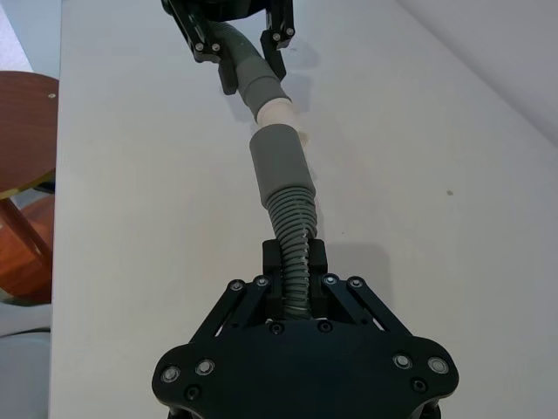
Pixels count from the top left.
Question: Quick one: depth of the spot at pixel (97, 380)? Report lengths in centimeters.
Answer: ~19.3 centimeters

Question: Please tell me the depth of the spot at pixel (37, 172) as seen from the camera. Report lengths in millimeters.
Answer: ~597 millimeters

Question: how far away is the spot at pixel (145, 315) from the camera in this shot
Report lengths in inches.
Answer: ~8.7 inches

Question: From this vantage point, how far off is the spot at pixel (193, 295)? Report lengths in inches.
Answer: ~9.2 inches

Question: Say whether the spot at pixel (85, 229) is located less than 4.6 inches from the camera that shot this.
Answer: no

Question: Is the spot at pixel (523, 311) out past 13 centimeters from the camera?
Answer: yes

